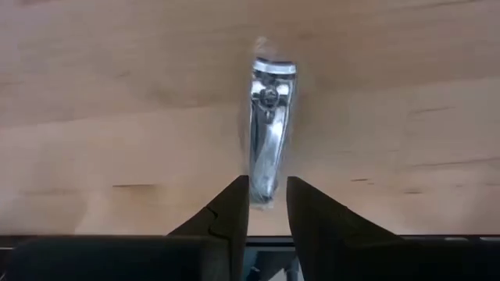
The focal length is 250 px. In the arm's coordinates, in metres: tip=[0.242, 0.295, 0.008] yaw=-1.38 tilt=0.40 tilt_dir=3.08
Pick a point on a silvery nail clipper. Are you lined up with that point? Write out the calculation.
Silvery nail clipper: at (267, 159)
Where the gripper would land: (272, 172)
Offset right in the image: about -0.003 m
Offset up in the image: about 0.007 m
Image right, in the arm's axes = (cos(yaw), sin(yaw)) = (cos(-1.38), sin(-1.38)) = (0.190, -0.982)
Image up, in the arm's axes = (-sin(yaw), cos(yaw)) = (0.982, 0.190)
Move = offset right * image right + offset up * image up = -0.003 * (0.190, -0.982) + 0.007 * (0.982, 0.190) = (0.006, 0.004) m
Target = tip + move = (0.242, 0.295) + (0.006, 0.004) = (0.248, 0.299) m
Length of the move = sqrt(0.006^2 + 0.004^2) = 0.007 m
Lined up (within 0.02 m)? 0.007 < 0.02, so yes
